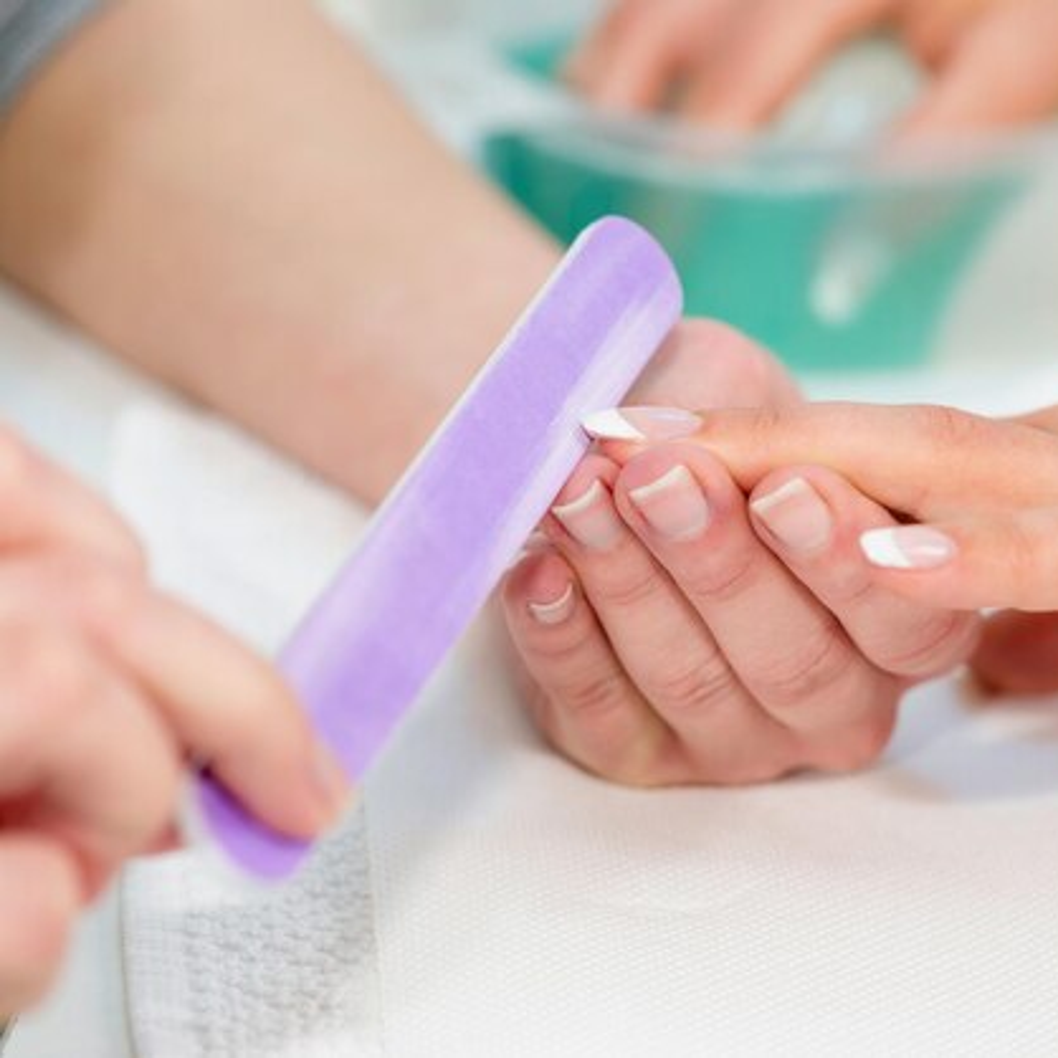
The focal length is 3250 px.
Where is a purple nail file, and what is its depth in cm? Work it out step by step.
Position in the image: (461, 512)
Endpoints: (234, 856), (649, 239)
Size in pixels = √((649 − 234)² + (856 − 239)²) = 744 px
True size ≈ 15.5 cm
Depth = focal length × true size ÷ size in pixels = 3250 × 15.5 ÷ 744 = 67.7 cm
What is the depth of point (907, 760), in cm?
81.5
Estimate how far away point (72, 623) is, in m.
0.61
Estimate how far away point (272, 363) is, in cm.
90.4
